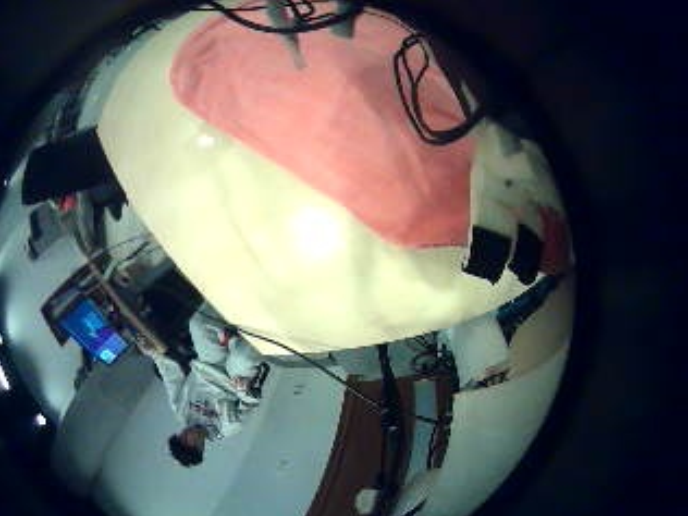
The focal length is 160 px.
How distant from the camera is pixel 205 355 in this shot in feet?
2.14

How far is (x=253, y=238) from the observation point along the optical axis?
173mm

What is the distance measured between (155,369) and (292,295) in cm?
161.5

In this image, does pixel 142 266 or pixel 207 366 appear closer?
pixel 207 366

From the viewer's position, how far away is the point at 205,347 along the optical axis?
65.3cm

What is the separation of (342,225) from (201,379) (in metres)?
1.30

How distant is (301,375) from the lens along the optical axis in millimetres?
1449

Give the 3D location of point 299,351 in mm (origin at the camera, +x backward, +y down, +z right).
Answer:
(-280, 185, -78)

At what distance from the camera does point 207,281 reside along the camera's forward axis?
0.692 ft

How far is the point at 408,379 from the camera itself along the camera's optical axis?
120.2 cm

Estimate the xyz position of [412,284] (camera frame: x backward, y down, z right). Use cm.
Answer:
(-19.2, 2.7, 8.1)

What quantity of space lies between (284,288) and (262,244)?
6.7 centimetres

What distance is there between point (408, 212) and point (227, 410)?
1.29 metres

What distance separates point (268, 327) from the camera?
253mm

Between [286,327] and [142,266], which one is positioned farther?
[142,266]

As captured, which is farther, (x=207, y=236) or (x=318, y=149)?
(x=207, y=236)

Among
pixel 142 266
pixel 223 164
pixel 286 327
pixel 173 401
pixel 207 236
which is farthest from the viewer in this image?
pixel 142 266

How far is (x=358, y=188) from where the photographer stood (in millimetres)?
118

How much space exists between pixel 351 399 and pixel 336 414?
19.0 centimetres

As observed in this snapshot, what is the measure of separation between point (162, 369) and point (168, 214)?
4.038 feet

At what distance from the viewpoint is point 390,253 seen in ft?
0.58

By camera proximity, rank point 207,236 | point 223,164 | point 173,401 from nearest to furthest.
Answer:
point 223,164, point 207,236, point 173,401

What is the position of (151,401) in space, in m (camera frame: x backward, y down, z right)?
(-0.419, 1.566, -1.942)
